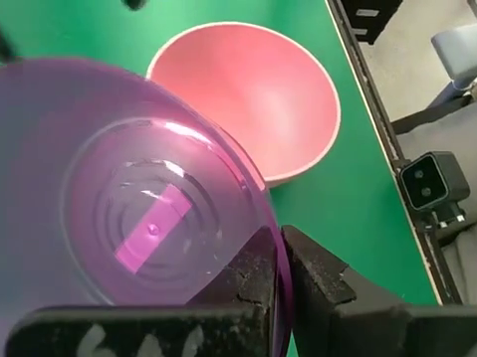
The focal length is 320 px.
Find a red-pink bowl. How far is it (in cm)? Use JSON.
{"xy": [244, 75], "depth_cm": 30.7}
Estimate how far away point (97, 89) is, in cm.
11.2
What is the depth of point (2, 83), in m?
0.104
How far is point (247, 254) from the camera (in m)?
0.081
